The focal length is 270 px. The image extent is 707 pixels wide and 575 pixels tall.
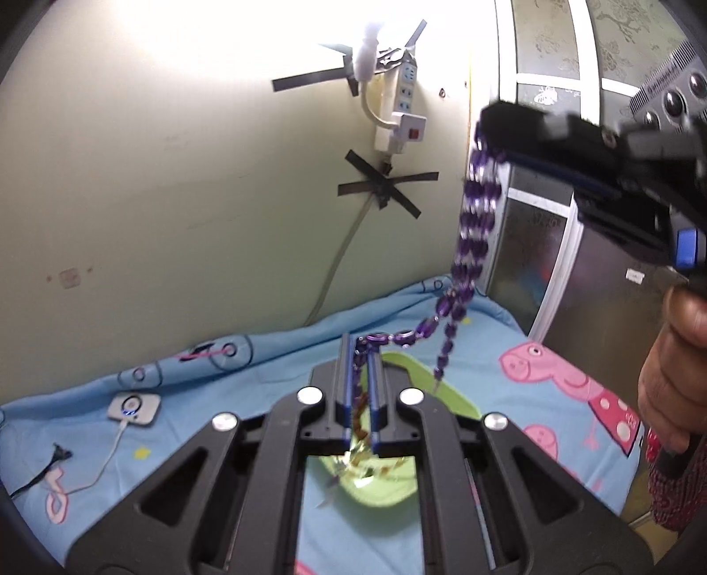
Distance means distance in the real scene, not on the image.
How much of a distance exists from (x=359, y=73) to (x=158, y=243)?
0.323 m

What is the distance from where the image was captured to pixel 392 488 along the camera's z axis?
8.97 inches

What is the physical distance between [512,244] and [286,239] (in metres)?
0.507

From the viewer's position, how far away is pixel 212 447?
0.056 metres

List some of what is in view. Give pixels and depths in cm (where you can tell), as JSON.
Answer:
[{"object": "purple bead necklace", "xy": [474, 230]}, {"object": "blue cartoon-print bed sheet", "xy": [561, 398], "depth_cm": 31.0}, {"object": "green tray", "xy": [446, 389], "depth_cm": 30.4}]

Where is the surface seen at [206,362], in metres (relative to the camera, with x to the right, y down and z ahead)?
(-0.218, 0.119, 0.337)

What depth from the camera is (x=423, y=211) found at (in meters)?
0.524

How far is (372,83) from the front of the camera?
1.118ft

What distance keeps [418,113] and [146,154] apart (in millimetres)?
435

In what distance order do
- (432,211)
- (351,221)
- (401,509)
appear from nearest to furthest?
(401,509), (351,221), (432,211)

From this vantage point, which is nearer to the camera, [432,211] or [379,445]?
[379,445]

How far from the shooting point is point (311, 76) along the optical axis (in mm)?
293

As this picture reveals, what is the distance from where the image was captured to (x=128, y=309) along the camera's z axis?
0.890 ft

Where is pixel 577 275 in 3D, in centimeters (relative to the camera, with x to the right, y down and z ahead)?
(45.1, -0.9, 42.5)

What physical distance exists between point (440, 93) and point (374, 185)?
0.251 meters

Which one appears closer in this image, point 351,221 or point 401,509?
point 401,509

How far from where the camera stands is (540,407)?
30.5 centimetres

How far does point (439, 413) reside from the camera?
7.0 centimetres
